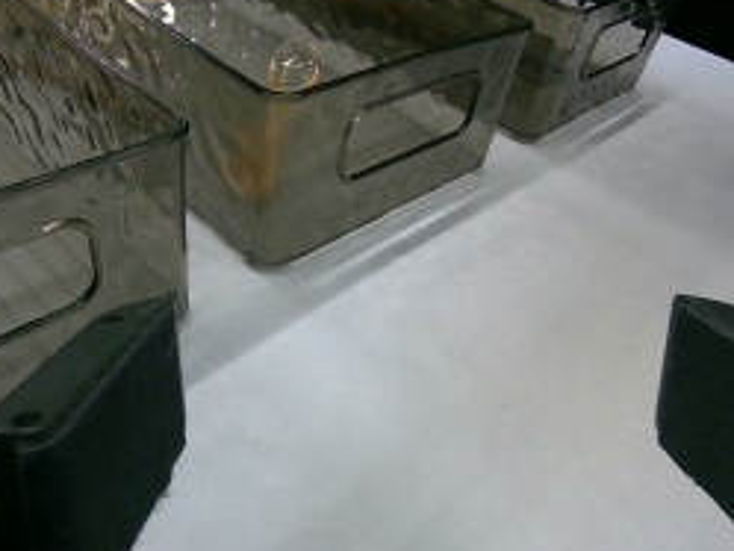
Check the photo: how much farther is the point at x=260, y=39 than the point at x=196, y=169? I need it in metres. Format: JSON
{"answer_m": 0.159}

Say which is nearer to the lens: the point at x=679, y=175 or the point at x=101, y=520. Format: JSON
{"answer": "point at x=101, y=520"}

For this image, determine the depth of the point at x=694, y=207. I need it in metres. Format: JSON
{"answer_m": 0.344}

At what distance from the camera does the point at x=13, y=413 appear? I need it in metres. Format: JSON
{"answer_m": 0.066}

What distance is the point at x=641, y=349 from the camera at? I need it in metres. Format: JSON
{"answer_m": 0.255}

